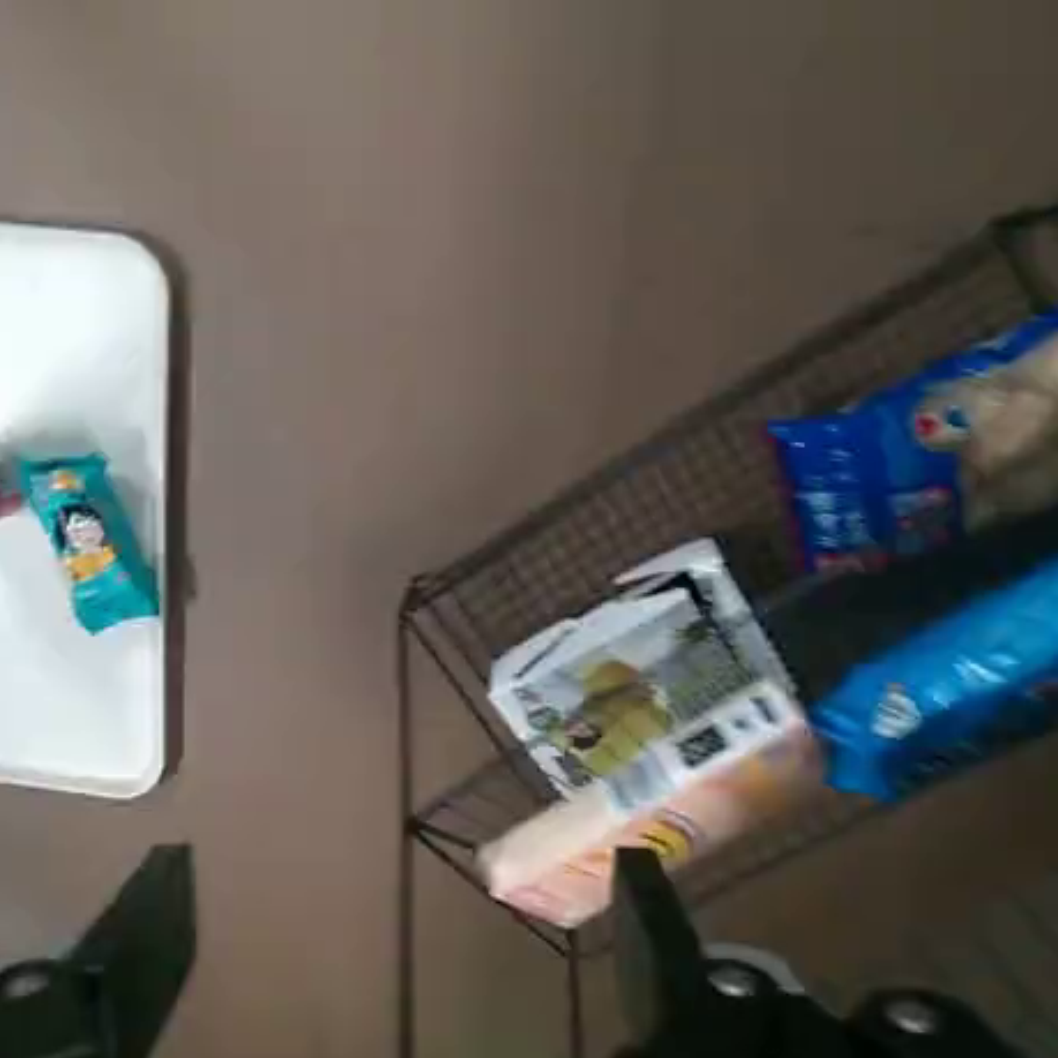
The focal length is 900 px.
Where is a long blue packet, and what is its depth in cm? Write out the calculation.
Location: (72, 496)
Edge pixels: (57, 457), (124, 619)
Size in the image = √((124 − 57)² + (619 − 457)²) = 175 px
Real size ≈ 11.1 cm
Distance = focal length × real size ÷ size in the image = 900 × 11.1 ÷ 175 = 57.1 cm
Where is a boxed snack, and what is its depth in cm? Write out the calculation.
Location: (605, 690)
Edge pixels: (531, 757), (749, 611)
Size in the image = √((749 − 531)² + (757 − 611)²) = 262 px
Real size ≈ 15.5 cm
Distance = focal length × real size ÷ size in the image = 900 × 15.5 ÷ 262 = 53.2 cm
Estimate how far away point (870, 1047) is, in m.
0.094
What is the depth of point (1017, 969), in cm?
60.2
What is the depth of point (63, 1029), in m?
0.092
